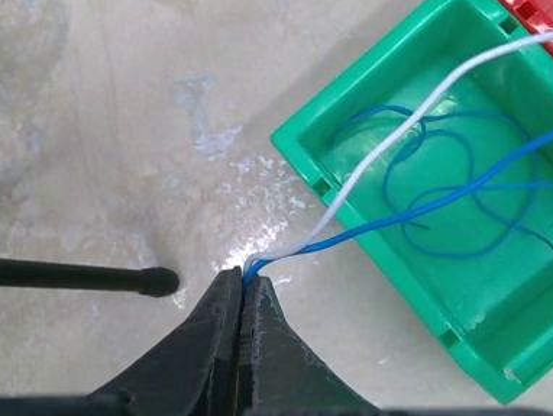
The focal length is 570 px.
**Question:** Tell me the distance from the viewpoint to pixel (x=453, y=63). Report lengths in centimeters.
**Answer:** 32.7

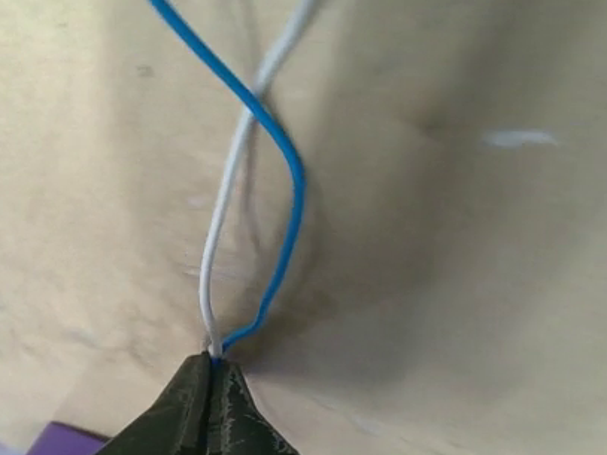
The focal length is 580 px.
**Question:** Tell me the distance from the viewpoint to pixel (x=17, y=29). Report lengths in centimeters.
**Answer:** 10.2

